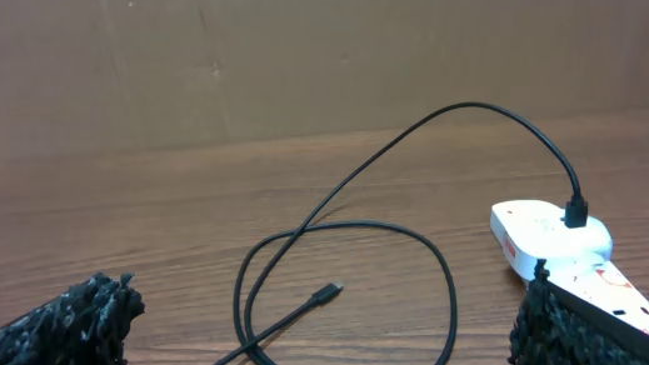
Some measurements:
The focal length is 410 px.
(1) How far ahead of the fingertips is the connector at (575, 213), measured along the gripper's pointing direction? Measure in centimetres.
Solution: 17.5 centimetres forward.
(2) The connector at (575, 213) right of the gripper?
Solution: yep
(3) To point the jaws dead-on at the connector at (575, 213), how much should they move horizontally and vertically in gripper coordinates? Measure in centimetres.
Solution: 17.9 centimetres right, 9.1 centimetres down.
